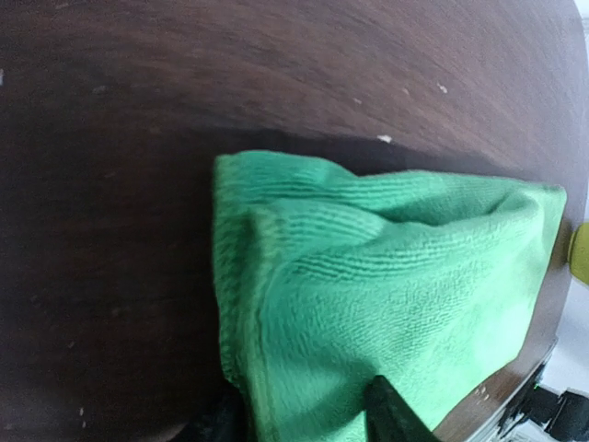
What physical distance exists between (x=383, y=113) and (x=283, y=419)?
0.347 feet

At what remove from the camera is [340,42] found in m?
0.090

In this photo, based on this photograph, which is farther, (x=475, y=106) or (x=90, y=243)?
(x=475, y=106)

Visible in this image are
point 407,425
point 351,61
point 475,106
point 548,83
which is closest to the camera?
point 407,425

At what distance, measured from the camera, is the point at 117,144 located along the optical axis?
6.4 cm

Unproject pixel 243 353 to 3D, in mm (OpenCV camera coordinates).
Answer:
(-14, 30, 71)

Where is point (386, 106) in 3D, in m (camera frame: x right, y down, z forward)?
(0.031, -0.045, 0.105)

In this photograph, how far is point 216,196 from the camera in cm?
7.0

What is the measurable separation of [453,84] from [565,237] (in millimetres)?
366

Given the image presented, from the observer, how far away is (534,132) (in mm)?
195

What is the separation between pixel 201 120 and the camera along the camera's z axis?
0.073 m

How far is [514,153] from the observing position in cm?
17.4

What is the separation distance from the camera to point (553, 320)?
0.406 m

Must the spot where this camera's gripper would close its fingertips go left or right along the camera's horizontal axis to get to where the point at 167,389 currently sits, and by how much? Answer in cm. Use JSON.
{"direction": "left", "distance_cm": 4.3}

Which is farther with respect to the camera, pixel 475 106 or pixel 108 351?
pixel 475 106

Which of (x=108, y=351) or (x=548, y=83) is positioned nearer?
(x=108, y=351)

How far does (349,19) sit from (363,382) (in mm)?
122

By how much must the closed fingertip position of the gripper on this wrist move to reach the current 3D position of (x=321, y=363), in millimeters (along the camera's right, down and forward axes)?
(4, -16, -12)

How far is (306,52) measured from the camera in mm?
84

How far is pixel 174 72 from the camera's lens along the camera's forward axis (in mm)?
67

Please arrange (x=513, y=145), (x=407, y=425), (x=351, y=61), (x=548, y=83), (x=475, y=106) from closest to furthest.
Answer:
(x=407, y=425)
(x=351, y=61)
(x=475, y=106)
(x=513, y=145)
(x=548, y=83)

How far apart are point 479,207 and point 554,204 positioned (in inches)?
5.07

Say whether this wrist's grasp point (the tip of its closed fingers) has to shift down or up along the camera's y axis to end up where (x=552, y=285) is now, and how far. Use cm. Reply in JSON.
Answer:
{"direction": "down", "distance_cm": 2.4}

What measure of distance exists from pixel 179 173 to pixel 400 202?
66mm

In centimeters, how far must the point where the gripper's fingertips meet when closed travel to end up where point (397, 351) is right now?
3.6

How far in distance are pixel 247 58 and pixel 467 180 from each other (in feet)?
0.328

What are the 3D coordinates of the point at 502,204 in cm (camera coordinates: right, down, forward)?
(9.8, -1.2, 13.0)
